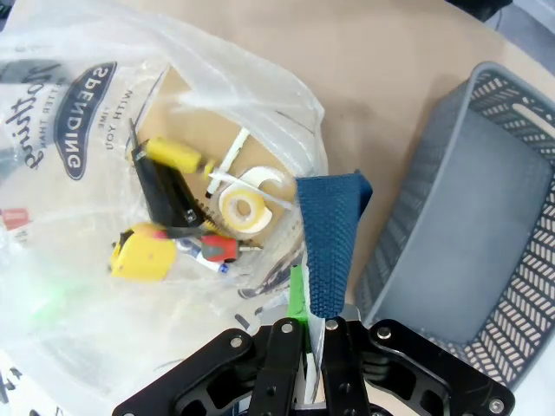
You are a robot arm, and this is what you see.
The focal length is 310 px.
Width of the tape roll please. 4.8 centimeters
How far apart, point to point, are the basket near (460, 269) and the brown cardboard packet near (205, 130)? 36.1 centimeters
